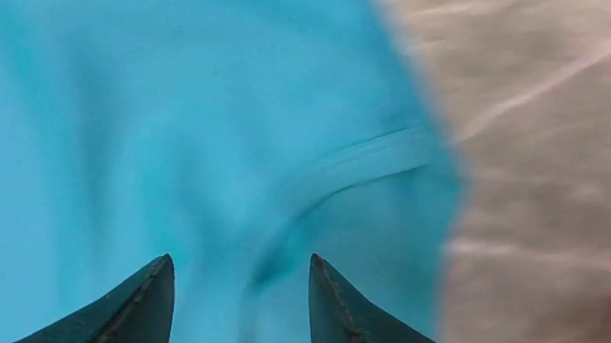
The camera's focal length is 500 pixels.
1. What's the lateral misalignment of the cloth at (86, 94) relative to the jaws?
left 2.4 in
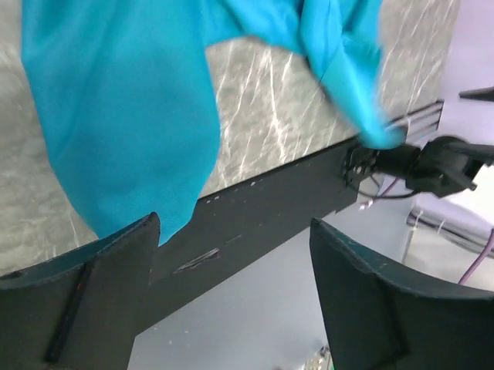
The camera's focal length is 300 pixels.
2. What's the lateral misalignment of the teal cloth at (117, 71) relative to the jaws?
left 2.9 in
